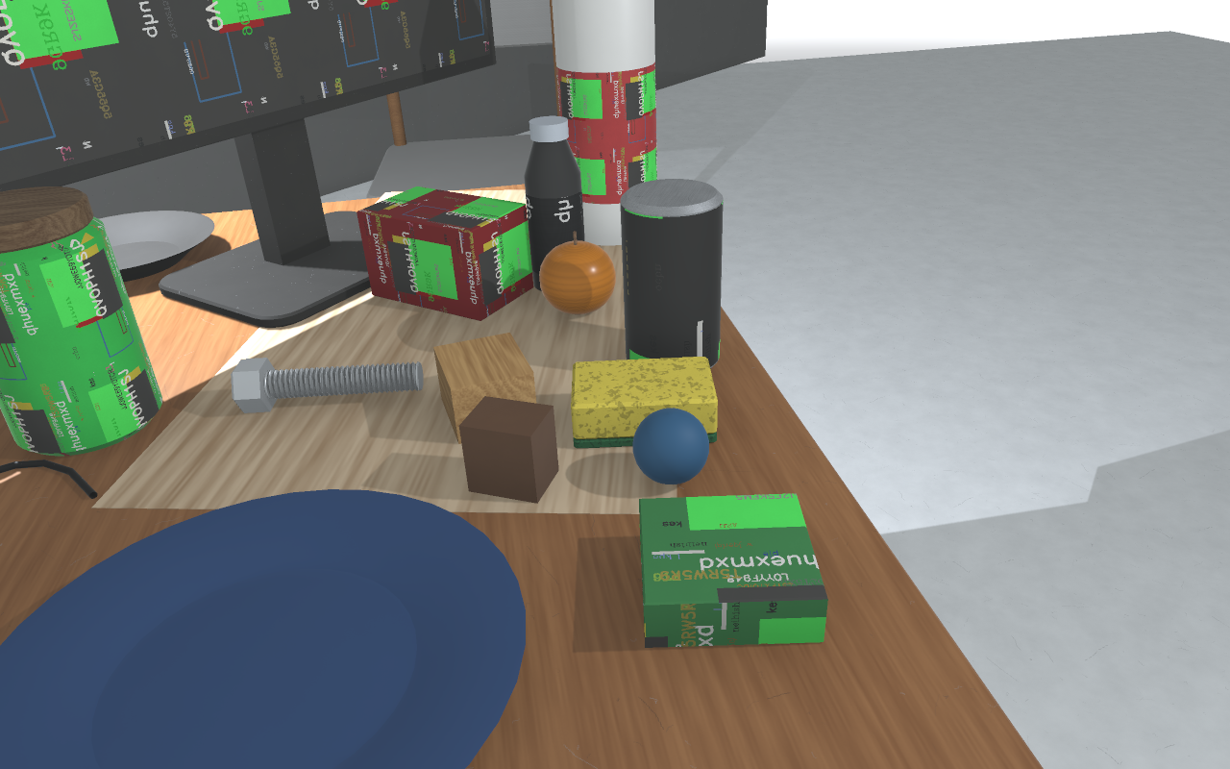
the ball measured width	41 mm
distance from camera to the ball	478 mm
